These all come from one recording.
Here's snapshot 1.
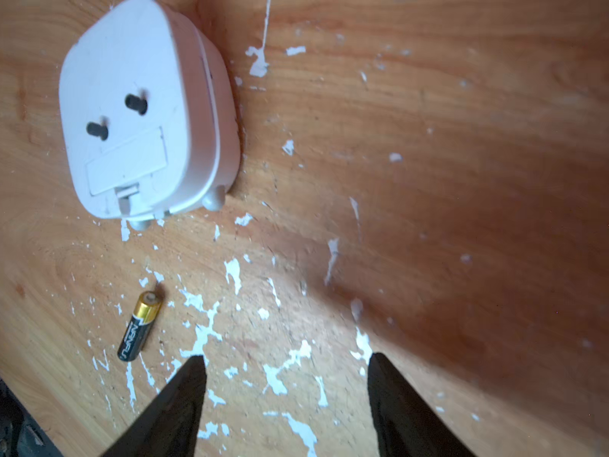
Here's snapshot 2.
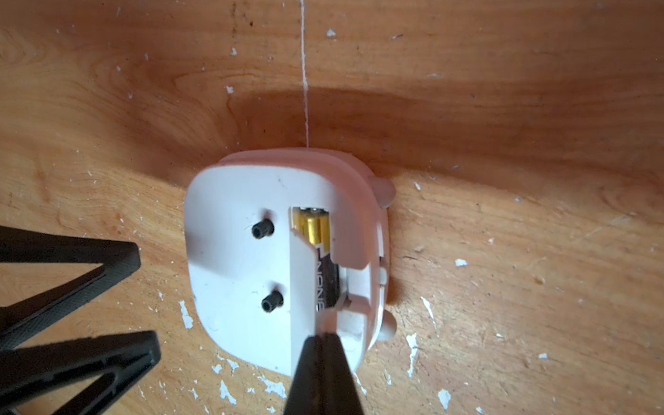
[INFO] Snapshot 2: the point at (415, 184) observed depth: 14 cm
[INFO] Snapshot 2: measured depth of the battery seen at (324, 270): 12 cm
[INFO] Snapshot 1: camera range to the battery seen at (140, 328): 16 cm
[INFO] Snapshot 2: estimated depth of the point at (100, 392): 12 cm
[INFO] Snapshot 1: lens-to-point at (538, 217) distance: 10 cm
